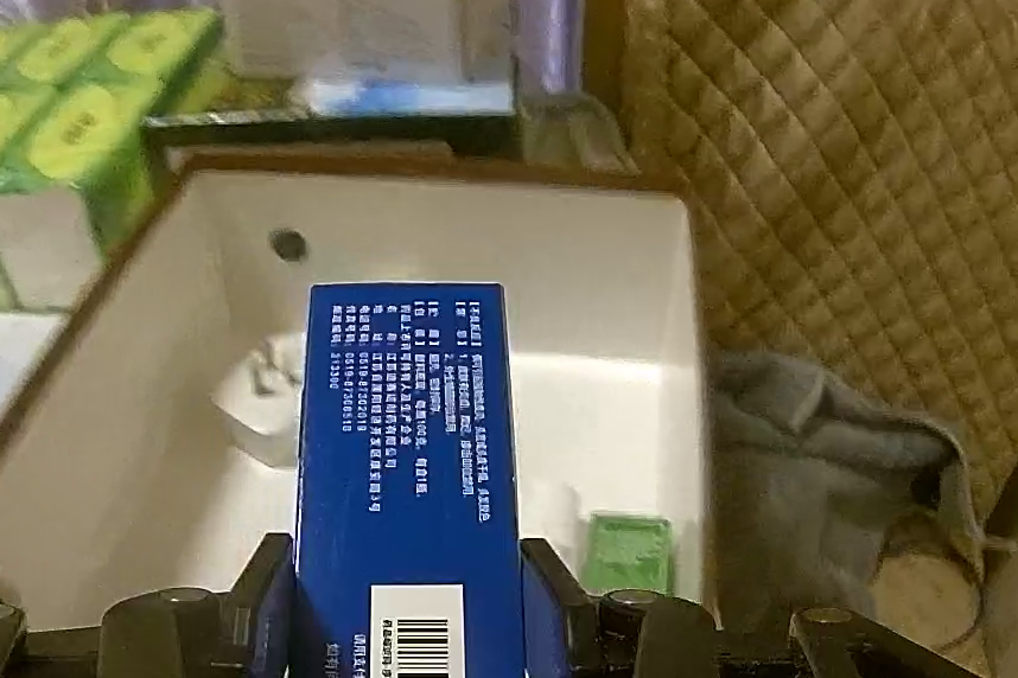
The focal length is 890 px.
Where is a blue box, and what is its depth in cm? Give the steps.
Pixel: (405, 631)
Edge pixels: (297, 544), (516, 544)
Size in the image = 516 − 297 = 219 px
Physical size ≈ 3.3 cm
Depth = focal length × physical size / size in the image = 890 × 3.3 / 219 = 13.4 cm
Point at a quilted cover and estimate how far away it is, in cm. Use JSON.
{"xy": [898, 122], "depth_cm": 53.8}
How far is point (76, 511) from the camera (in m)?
0.349
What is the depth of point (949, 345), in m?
0.616
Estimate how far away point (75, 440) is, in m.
0.346
